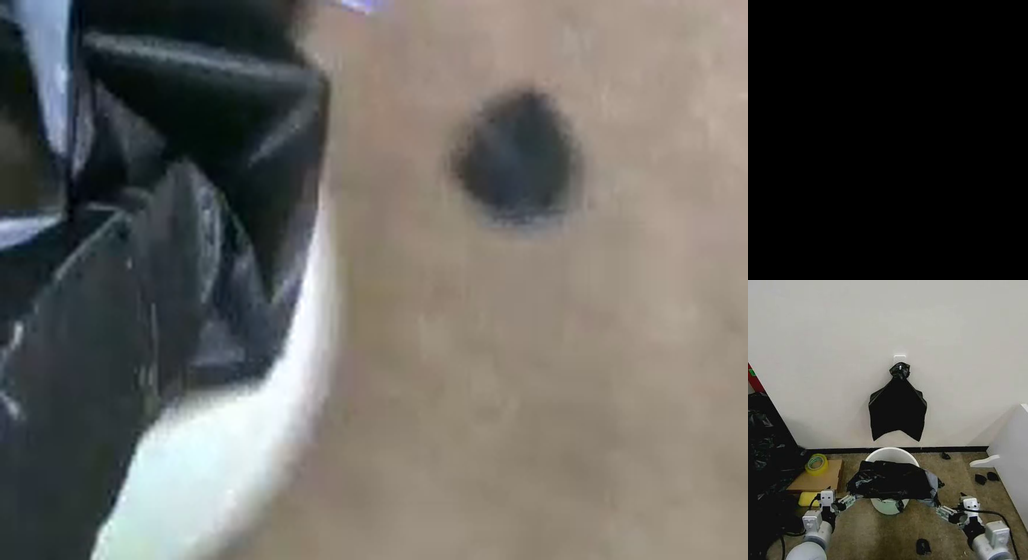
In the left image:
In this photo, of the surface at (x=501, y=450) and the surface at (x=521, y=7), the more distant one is the surface at (x=521, y=7).
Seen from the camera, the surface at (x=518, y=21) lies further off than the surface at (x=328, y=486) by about 7 cm.
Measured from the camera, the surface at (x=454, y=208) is 46 cm away.
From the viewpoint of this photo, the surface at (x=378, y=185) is 47 cm away.
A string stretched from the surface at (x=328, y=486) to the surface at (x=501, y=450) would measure 8 cm.
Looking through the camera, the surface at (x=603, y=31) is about 48 cm away.
